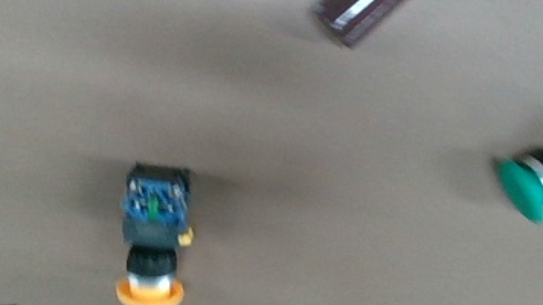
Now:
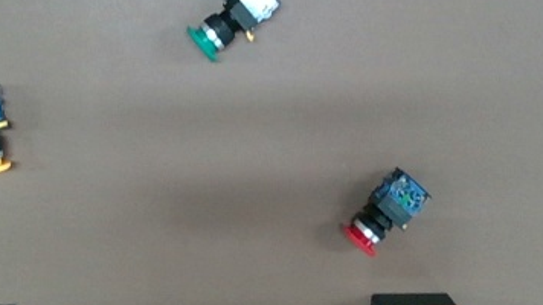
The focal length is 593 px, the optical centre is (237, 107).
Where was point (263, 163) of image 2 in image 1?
out of view
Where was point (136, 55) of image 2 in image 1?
[407, 176]
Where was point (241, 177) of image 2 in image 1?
out of view
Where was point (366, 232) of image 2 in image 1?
out of view
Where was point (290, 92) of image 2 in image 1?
out of view
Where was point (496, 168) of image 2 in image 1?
out of view
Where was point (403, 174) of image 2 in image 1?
out of view
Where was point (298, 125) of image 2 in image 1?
out of view
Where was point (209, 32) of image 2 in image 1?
out of view
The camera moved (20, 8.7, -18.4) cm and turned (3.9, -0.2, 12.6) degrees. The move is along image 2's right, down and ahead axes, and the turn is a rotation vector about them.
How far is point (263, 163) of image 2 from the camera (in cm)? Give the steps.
Match in image 1: out of view, so can't triangulate
Estimated depth ≈ 54.5 cm
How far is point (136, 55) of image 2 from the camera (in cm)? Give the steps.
Match in image 1: (407, 176)
Lens distortion: small
With the camera's turn undone = (407, 176) rotated by (-3.9, 0.2, -12.6) degrees = (426, 178)
Disparity in x = 426 - 136 = 290 px
Pixels from centre = 426 - 237 = 189 px
Depth = (focal length · move right - pixels from centre · move ahead) / disparity = (593 · 20 - 189 · (-18.4)) / 290 = (11860 - (-3477.6)) / 290 = 15337.6 / 290 = 52.9 cm
